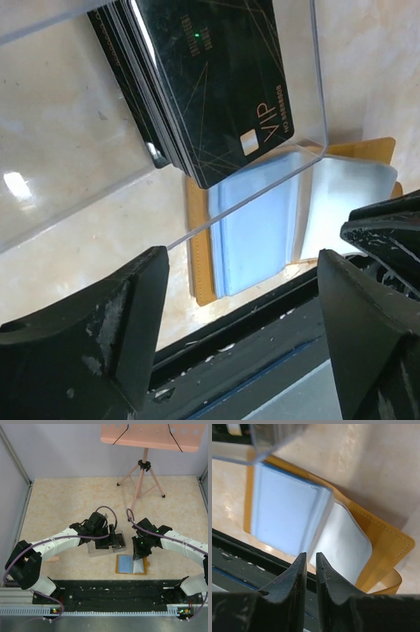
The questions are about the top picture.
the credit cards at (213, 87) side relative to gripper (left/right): left
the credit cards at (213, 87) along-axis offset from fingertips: 0.057m
